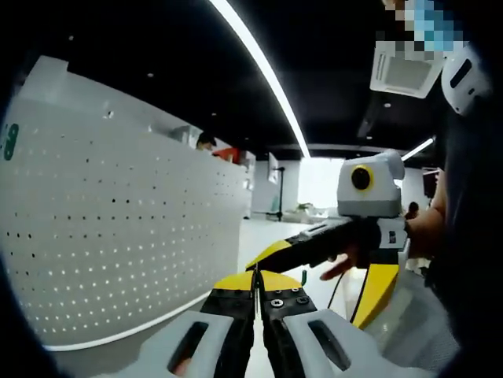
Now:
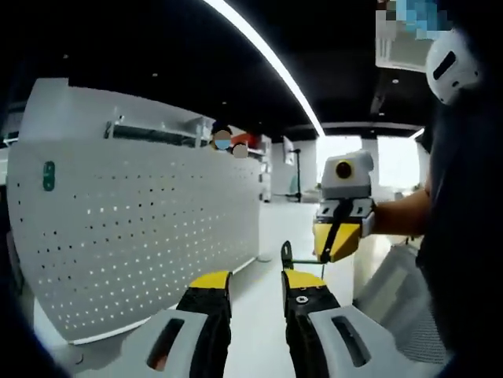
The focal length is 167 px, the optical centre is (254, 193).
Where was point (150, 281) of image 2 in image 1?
[118, 294]
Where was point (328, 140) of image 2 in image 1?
[312, 161]
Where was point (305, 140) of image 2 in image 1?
[289, 160]
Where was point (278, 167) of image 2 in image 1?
[260, 185]
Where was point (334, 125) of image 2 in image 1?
[320, 147]
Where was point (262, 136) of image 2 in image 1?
[247, 153]
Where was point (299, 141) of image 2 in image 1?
[283, 160]
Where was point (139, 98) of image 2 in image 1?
[131, 97]
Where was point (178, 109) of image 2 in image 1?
[168, 114]
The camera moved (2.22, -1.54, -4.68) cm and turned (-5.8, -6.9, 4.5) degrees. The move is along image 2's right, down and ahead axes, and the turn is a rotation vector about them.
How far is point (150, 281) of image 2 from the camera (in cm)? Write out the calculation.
In image 1: (118, 294)
Lens distortion: too large to triangulate
Depth by eye: about 25.7 cm
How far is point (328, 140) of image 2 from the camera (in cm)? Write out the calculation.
In image 1: (312, 161)
Lens distortion: too large to triangulate
Depth by eye: about 512.7 cm
